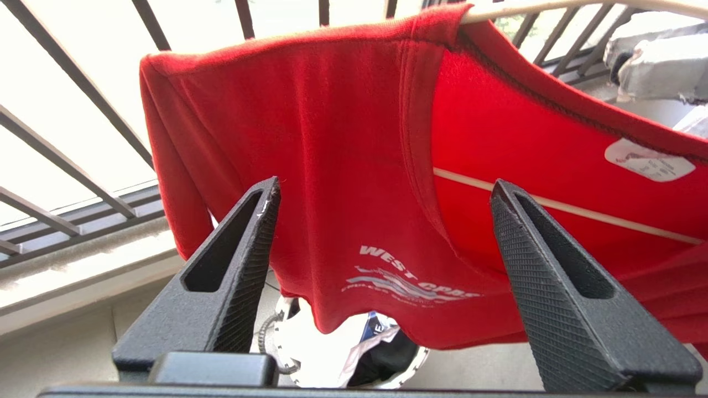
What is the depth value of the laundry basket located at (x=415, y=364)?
77.9 cm.
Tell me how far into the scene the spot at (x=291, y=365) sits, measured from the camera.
78.8 cm from the camera.
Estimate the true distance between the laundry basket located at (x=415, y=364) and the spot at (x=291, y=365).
27.3 cm or so.
